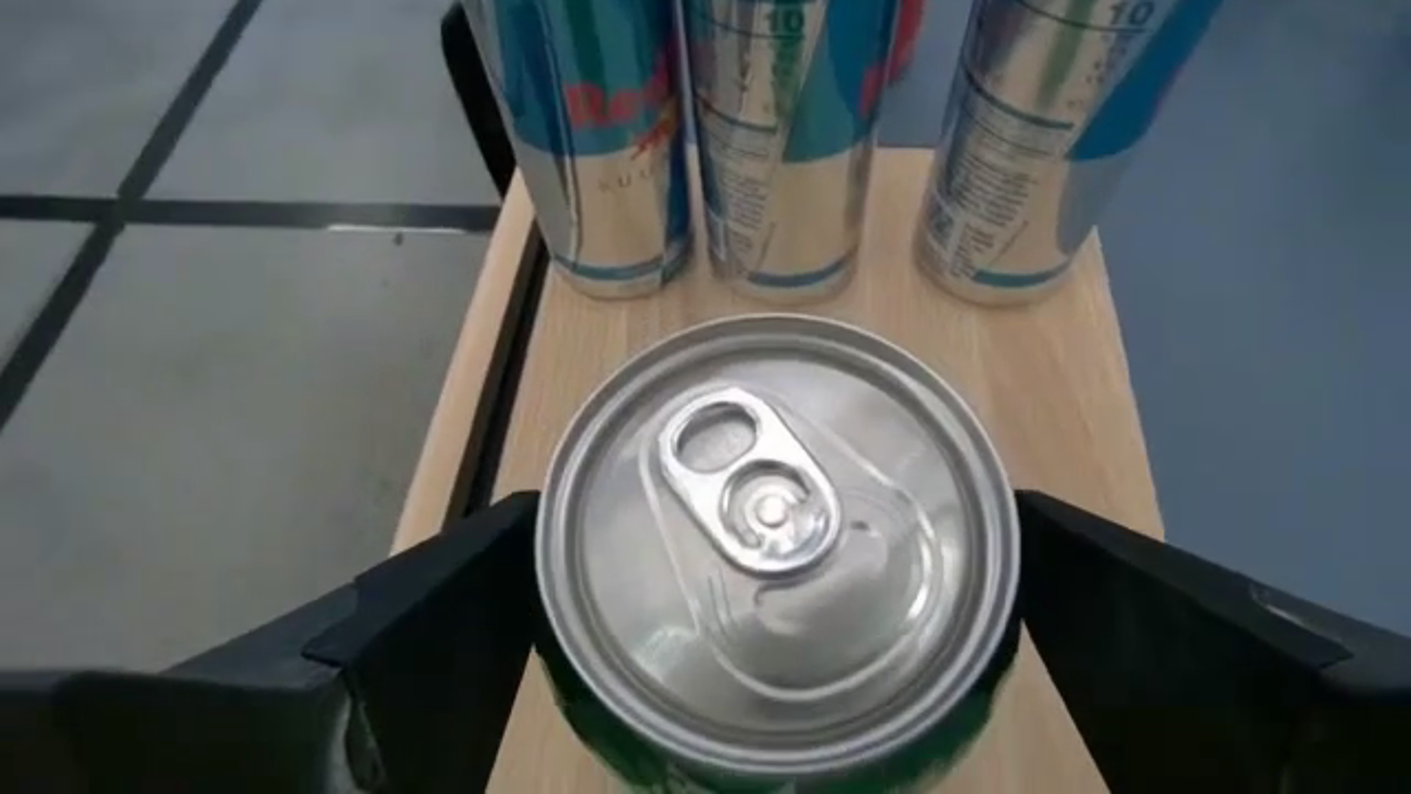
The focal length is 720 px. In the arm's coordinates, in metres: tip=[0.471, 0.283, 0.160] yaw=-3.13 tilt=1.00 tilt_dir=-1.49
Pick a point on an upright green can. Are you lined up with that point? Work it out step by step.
Upright green can: pixel (777, 541)
Spot straight below the gripper: (778, 529)
Error right in the image ≈ 0.000 m
Error up in the image ≈ -0.012 m
Image right, in the arm's axes = (cos(yaw), sin(yaw)) = (cos(-3.13), sin(-3.13)) = (-1.000, -0.012)
Image up, in the arm's axes = (-sin(yaw), cos(yaw)) = (0.012, -1.000)
Move = error right · image right + error up · image up = 0.000 · (-1.000, -0.012) + (-0.012) · (0.012, -1.000) = (0.000, 0.012) m
Goal = tip + move = (0.471, 0.283) + (0.000, 0.012) = (0.471, 0.295) m
Distance to move = √(0.000² + 0.012²) = 0.012 m
Lined up (within 0.02 m)? 0.012 < 0.02, so yes
